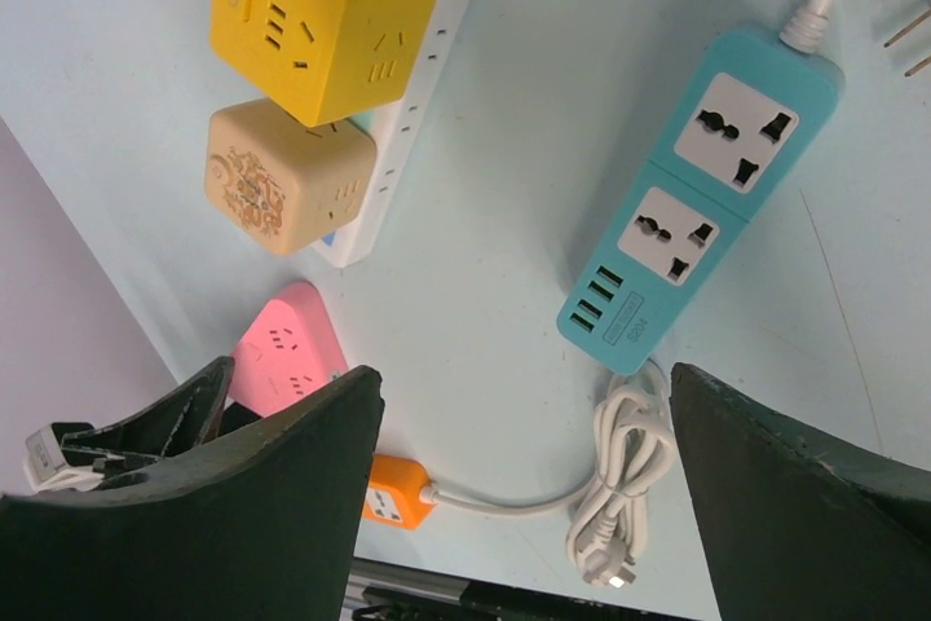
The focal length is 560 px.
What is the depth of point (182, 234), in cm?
48.0
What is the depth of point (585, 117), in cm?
26.1
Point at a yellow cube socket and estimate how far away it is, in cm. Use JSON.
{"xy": [326, 52], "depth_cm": 20.4}
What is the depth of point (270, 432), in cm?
9.6
